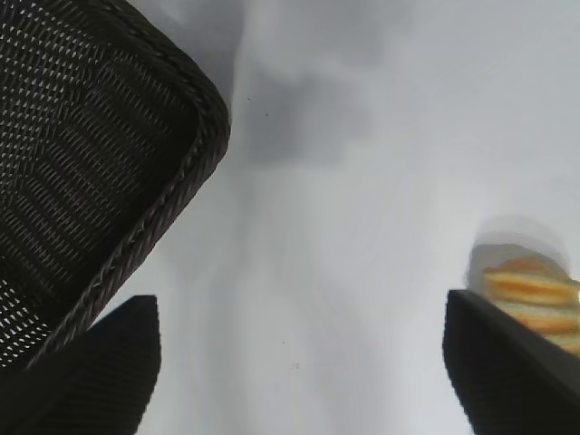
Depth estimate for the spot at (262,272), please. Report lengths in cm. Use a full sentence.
Along the camera's viewing axis, the spot at (262,272) is 34.5 cm out.

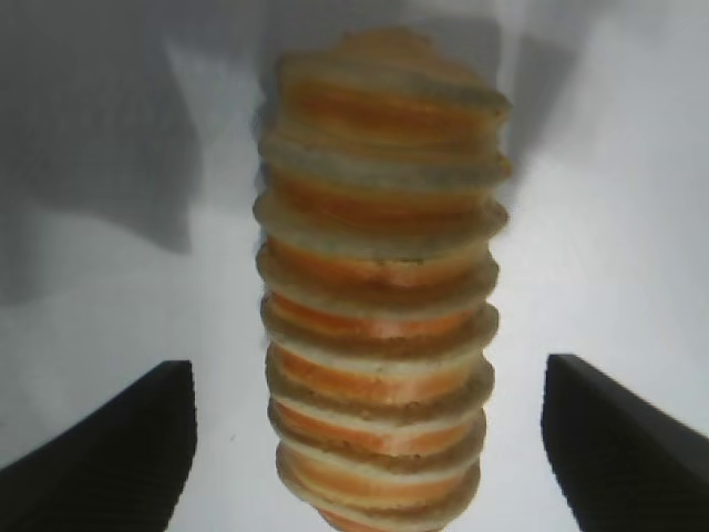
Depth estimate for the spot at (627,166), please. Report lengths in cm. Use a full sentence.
Along the camera's viewing axis, the spot at (627,166) is 13.4 cm out.

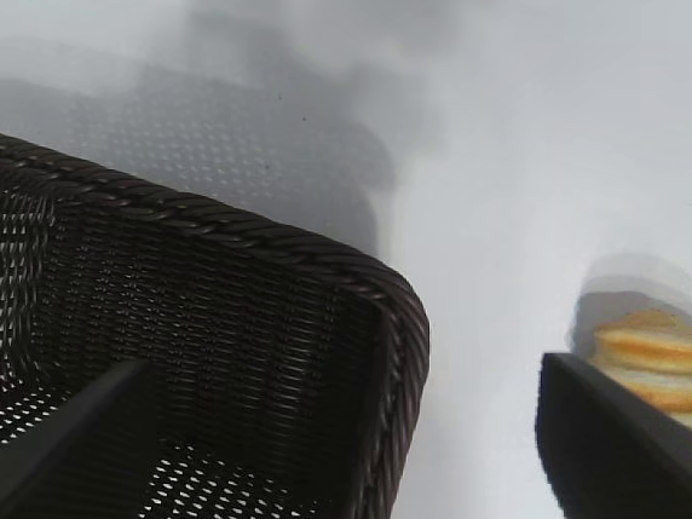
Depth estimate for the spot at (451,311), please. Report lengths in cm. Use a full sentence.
Along the camera's viewing axis, the spot at (451,311) is 32.7 cm out.

